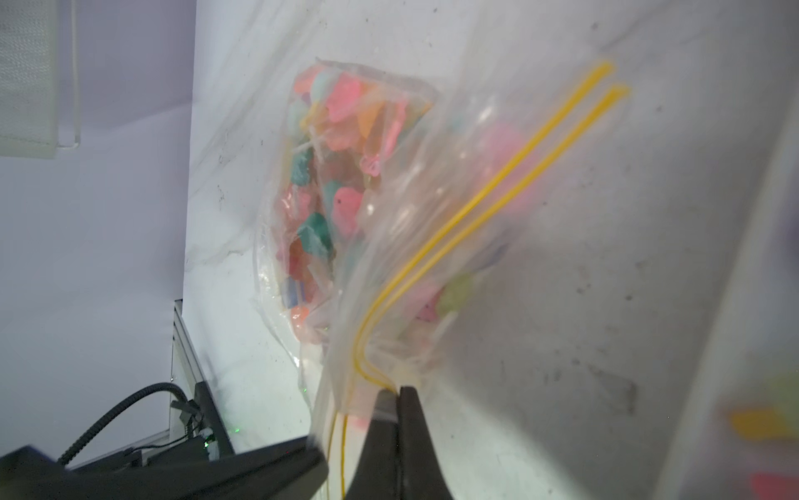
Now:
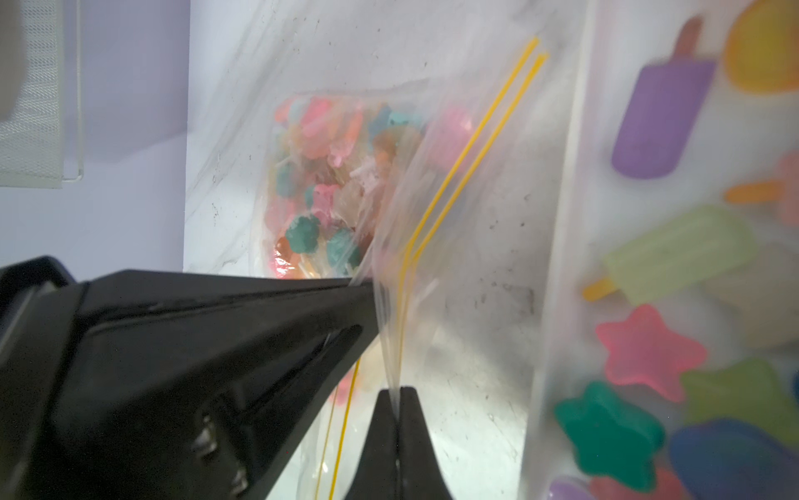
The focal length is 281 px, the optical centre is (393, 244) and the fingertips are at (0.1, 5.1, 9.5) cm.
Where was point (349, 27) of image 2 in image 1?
[393, 4]
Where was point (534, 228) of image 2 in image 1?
[647, 306]
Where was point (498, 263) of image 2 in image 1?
[585, 337]
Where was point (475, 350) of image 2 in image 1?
[538, 439]
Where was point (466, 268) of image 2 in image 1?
[537, 332]
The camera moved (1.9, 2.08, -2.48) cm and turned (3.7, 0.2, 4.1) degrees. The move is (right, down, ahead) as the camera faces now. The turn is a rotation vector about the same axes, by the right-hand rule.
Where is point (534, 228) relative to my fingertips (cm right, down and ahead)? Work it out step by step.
Same point in image 1: (647, 306)
Lens distortion: small
Corrected for the turn = (647, 306) rotated by (-3.7, -0.2, -4.1) degrees = (653, 306)
Shift in x = 653 − 534 = 119 px
Pixels from centre = 653 − 393 = 260 px
Depth = (focal length × move right − pixels from centre × move ahead) / shift = (281 × 1.9 − 260 × (-2.48)) / 119 = (533.9 − (-644.8)) / 119 = 1178.7 / 119 = 9.9 cm
Right of the camera = (x − centre x) × depth / focal length = (534 − 393) × 9.9 / 281 = 5.0 cm
Down from the camera = (y − centre y) × depth / focal length = (228 − 244) × 9.9 / 281 = -0.6 cm
Offset = (right, down, depth) − fingertips = (5.0, -0.6, 9.9) − (0.1, 5.1, 9.5) = (4.9, -5.7, 0.4) cm
Between the fingers? no
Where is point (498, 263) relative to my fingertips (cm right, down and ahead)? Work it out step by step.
Same point in image 1: (585, 337)
Lens distortion: small
Corrected for the turn = (585, 337) rotated by (-3.7, -0.2, -4.1) degrees = (595, 343)
Shift in x = 595 − 498 = 97 px
Pixels from centre = 595 − 393 = 202 px
Depth = (focal length × move right − pixels from centre × move ahead) / shift = (281 × 1.9 − 202 × (-2.48)) / 97 = (533.9 − (-500.96)) / 97 = 1034.86 / 97 = 10.7 cm
Right of the camera = (x − centre x) × depth / focal length = (498 − 393) × 10.7 / 281 = 4.0 cm
Down from the camera = (y − centre y) × depth / focal length = (263 − 244) × 10.7 / 281 = 0.7 cm
Offset = (right, down, depth) − fingertips = (4.0, 0.7, 10.7) − (0.1, 5.1, 9.5) = (3.9, -4.4, 1.2) cm
Between the fingers? no
